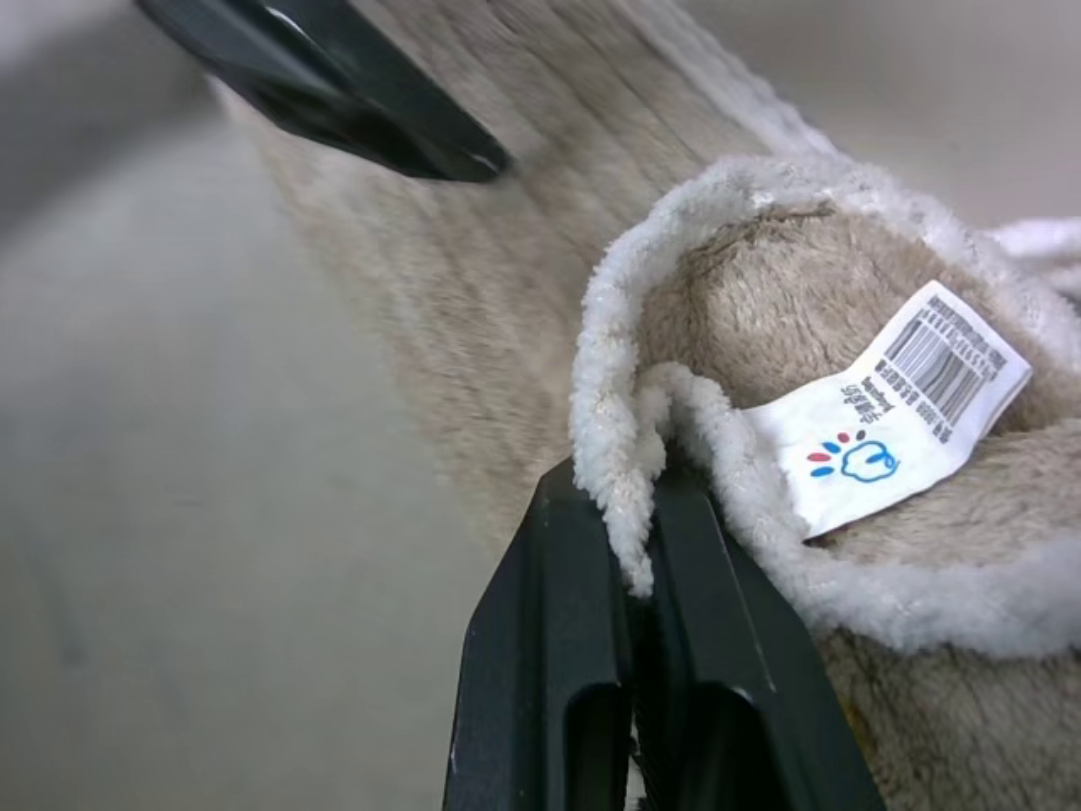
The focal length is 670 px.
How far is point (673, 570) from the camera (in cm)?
6.5
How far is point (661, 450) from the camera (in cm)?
8.1
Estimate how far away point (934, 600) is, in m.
0.070
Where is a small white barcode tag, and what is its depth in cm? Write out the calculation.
Location: (865, 438)
Endpoints: (856, 362), (938, 479)
Span in pixels = sqrt((938 - 856)**2 + (479 - 362)**2) = 143 px
Real span ~ 2.0 cm
Depth = focal length * real span / span in pixels = 670 * 2.0 / 143 = 9.4 cm
